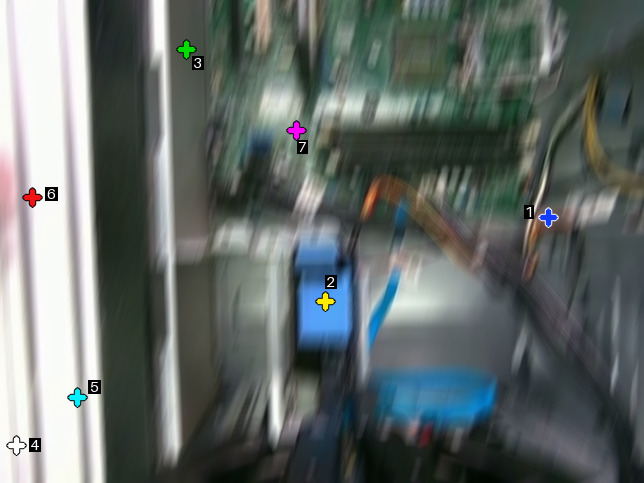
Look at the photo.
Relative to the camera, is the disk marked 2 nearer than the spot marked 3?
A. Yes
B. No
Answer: A. Yes
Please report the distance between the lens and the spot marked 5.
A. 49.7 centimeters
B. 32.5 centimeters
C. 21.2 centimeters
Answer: B. 32.5 centimeters
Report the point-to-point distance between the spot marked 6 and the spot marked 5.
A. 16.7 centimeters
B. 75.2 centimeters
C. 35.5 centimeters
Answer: A. 16.7 centimeters
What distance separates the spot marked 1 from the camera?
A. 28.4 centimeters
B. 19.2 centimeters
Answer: A. 28.4 centimeters
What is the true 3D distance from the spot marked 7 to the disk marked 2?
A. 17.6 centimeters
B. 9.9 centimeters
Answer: A. 17.6 centimeters
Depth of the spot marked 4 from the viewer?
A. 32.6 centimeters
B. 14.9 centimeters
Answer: A. 32.6 centimeters
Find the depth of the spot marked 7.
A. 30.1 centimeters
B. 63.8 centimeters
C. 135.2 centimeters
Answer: A. 30.1 centimeters
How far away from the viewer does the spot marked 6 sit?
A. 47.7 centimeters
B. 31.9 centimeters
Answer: B. 31.9 centimeters
